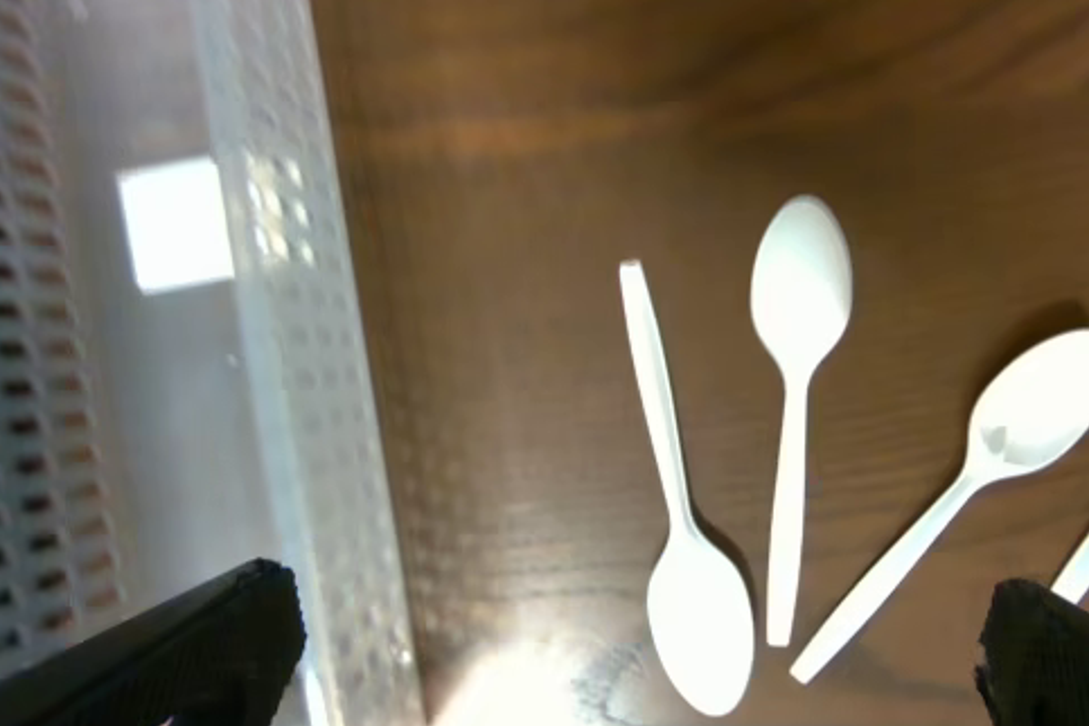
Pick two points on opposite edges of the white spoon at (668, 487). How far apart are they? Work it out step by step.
Real size ≈ 15.8 cm
Opposite edges: (624, 313), (725, 714)
Size in pixels = √((725 − 624)² + (714 − 313)²) = 414 px
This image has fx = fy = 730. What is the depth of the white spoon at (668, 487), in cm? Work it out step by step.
Distance = focal length × real size ÷ size in pixels = 730 × 15.8 ÷ 414 = 27.9 cm
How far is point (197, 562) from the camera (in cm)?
28.6
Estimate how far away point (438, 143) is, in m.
0.282
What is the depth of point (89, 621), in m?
0.276
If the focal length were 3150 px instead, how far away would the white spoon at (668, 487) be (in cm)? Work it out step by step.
Distance = focal length × real size ÷ size in pixels = 3150 × 15.8 ÷ 414 = 120.2 cm
